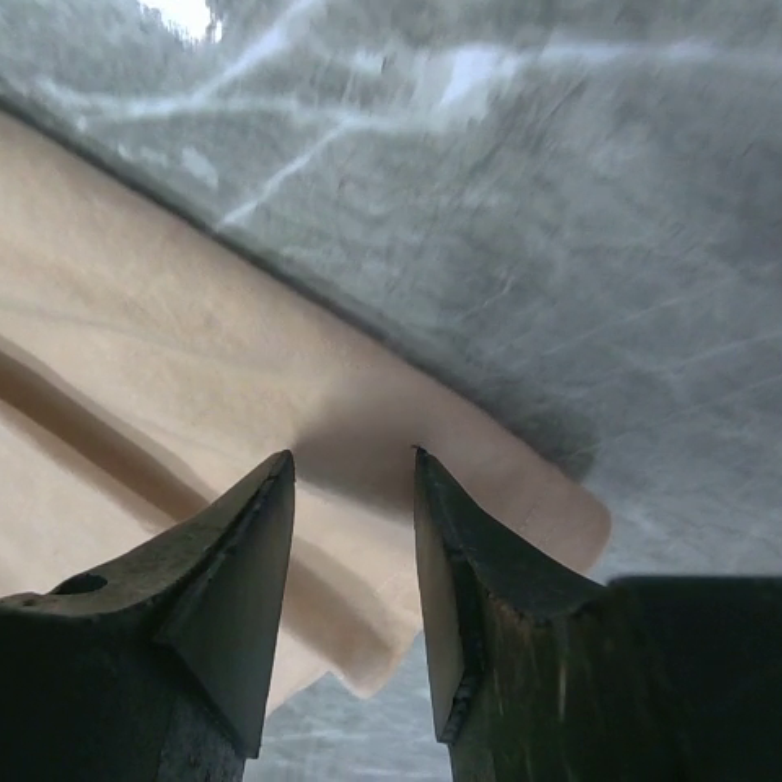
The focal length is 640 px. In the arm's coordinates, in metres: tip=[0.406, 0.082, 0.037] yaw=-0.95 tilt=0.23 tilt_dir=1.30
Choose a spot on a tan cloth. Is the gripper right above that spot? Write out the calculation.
Tan cloth: at (65, 370)
Spot straight below the gripper: (363, 423)
Offset right in the image ~ -0.079 m
Offset up in the image ~ 0.006 m
Image right, in the arm's axes = (cos(yaw), sin(yaw)) = (cos(-0.95), sin(-0.95)) = (0.582, -0.813)
Image up, in the arm's axes = (-sin(yaw), cos(yaw)) = (0.813, 0.582)
Move = offset right * image right + offset up * image up = -0.079 * (0.582, -0.813) + 0.006 * (0.813, 0.582) = (-0.041, 0.068) m
Goal = tip + move = (0.406, 0.082) + (-0.041, 0.068) = (0.365, 0.150) m
Length of the move = sqrt((-0.041)**2 + 0.068**2) = 0.079 m
Lined up (within 0.02 m)? 0.079 >= 0.02, so no
